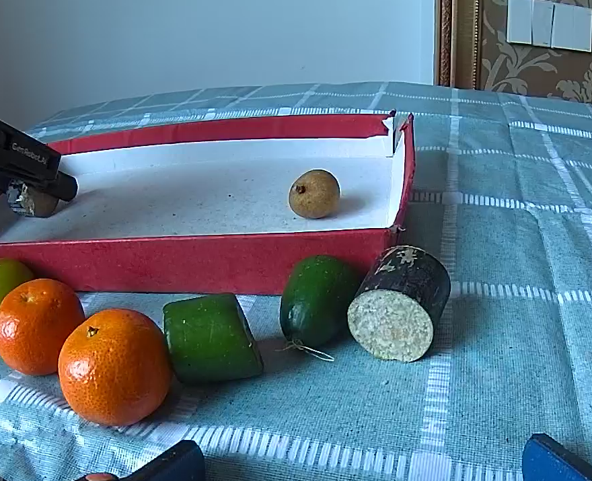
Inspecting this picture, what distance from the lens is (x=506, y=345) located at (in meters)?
0.188

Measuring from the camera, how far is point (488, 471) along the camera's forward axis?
137 millimetres

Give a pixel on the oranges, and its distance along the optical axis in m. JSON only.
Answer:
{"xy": [113, 366], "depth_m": 0.157}

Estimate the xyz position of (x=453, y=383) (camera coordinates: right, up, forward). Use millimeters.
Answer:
(57, -51, 172)

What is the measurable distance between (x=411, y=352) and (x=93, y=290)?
171 mm

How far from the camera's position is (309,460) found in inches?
5.83

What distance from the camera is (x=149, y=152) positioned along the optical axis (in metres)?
0.416

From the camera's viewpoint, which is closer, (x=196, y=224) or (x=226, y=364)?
(x=226, y=364)

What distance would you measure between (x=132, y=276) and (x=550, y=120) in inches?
18.12

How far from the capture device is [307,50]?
2.972 ft

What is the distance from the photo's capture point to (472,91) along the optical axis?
24.49 inches

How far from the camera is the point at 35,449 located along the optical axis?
0.162 metres

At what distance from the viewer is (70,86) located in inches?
36.87

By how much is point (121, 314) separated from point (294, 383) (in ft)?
0.226

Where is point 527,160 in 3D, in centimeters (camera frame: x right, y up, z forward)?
(18.7, 7.1, 38.1)

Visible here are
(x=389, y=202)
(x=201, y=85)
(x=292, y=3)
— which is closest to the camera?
(x=389, y=202)

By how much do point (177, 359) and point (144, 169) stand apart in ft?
0.895

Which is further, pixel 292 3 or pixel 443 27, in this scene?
pixel 292 3
